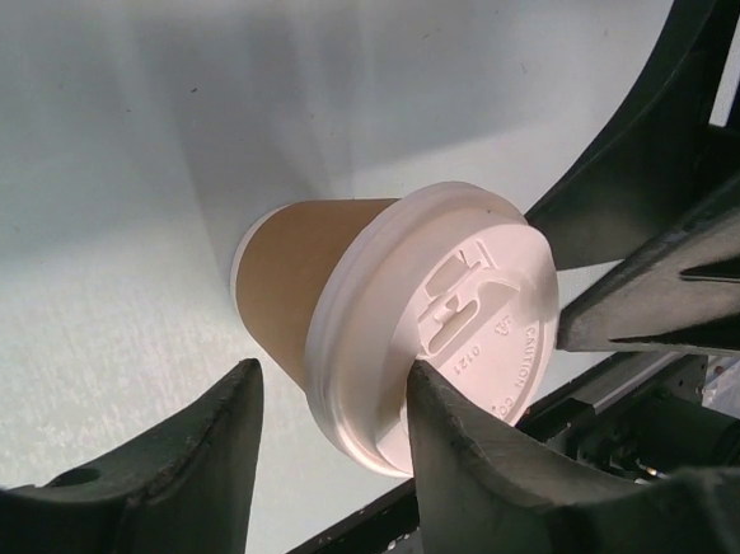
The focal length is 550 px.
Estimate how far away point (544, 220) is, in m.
0.20
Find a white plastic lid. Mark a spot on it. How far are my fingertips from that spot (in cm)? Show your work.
Where the fingertips would meet: pixel (332, 372), depth ≈ 14.9 cm
White plastic lid: pixel (438, 295), depth ≈ 14.0 cm
Forward = object depth - fingertip depth = 14.0 - 14.9 = -0.9 cm
Right of the fingertips ≈ 2.7 cm
Down from the fingertips ≈ -2.1 cm
Straight-line distance = √(forward² + right² + down²) = √((-0.9)² + 2.7² + (-2.1)²) = 3.5 cm
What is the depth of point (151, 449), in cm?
8.6
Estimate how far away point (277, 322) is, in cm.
17.6
